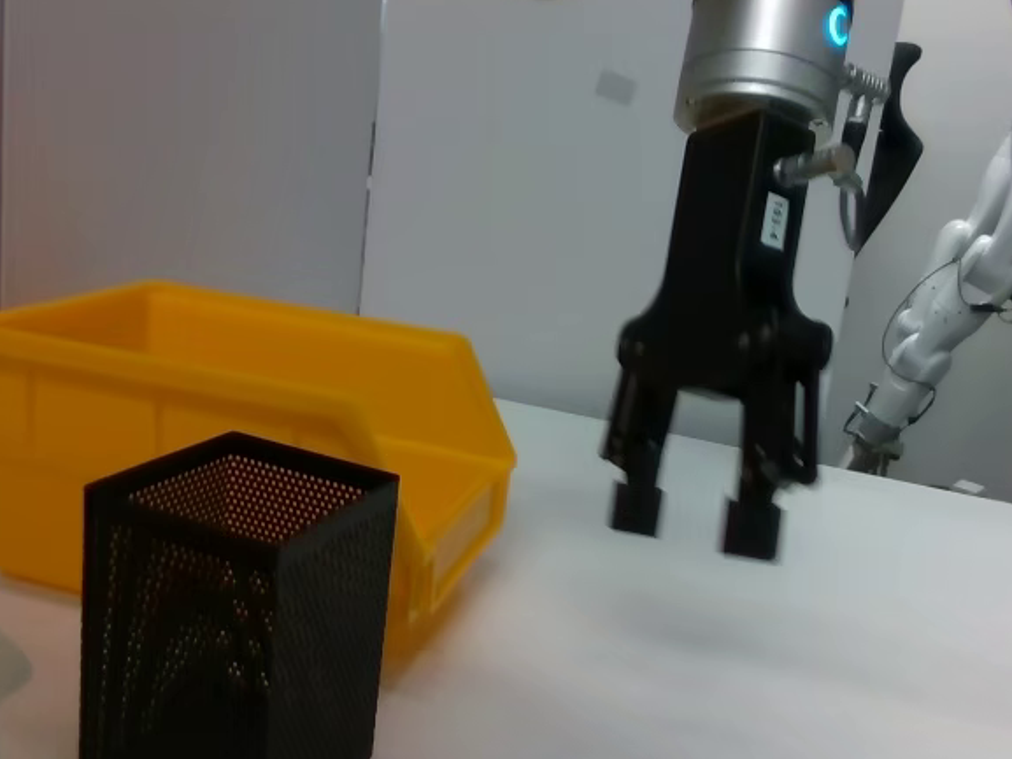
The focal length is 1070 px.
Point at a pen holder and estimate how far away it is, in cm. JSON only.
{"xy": [232, 614], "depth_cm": 31.8}
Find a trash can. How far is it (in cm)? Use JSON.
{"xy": [260, 397], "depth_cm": 42.8}
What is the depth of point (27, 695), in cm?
41.0
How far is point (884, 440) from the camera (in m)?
2.082
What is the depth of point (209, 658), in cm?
32.4
